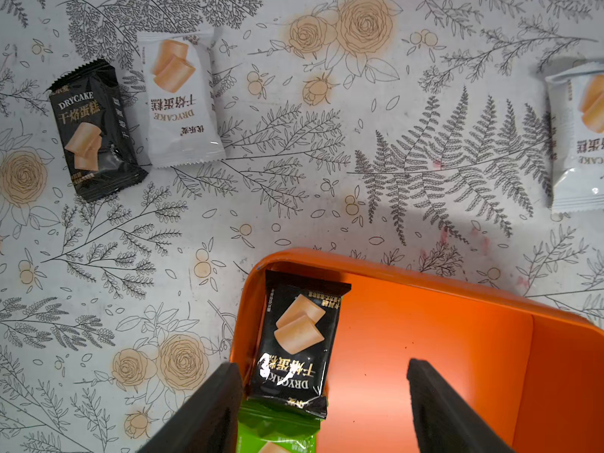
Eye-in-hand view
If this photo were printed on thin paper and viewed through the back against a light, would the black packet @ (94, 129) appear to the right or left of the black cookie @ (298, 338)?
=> right
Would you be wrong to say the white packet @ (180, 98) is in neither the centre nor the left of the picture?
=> yes
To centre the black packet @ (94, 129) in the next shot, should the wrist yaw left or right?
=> left
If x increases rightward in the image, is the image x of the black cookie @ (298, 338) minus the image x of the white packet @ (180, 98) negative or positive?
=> positive
